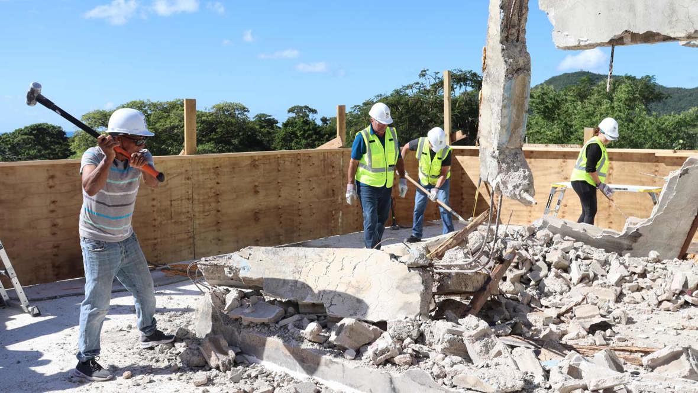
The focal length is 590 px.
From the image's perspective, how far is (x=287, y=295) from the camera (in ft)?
15.4

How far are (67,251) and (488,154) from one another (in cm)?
524

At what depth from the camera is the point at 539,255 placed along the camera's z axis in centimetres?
652

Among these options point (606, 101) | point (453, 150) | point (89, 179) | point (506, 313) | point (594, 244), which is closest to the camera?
point (89, 179)

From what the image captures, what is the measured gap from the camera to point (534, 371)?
371 centimetres

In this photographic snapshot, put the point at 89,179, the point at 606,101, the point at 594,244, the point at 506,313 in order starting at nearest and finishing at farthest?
the point at 89,179, the point at 506,313, the point at 594,244, the point at 606,101

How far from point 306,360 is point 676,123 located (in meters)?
27.0

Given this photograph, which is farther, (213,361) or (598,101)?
(598,101)

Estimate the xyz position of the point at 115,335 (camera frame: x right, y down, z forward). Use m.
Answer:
(-2.05, 1.22, 5.14)

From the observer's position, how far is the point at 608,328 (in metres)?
5.04

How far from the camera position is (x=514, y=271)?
6141 mm

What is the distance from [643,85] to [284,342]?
3200cm

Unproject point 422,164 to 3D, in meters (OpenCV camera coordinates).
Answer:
(1.11, -0.49, 8.88)

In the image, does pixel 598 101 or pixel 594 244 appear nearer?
pixel 594 244

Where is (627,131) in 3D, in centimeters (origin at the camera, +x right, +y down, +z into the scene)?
(1224, -287, 2584)

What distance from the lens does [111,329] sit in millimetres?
5316

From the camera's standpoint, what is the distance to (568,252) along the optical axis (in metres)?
6.63

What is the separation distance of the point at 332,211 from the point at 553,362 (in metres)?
6.32

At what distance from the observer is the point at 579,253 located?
657cm

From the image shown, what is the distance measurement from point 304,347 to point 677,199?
5.11 meters

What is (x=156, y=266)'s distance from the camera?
301 inches

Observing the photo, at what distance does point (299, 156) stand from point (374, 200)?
9.34ft

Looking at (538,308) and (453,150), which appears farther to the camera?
(453,150)
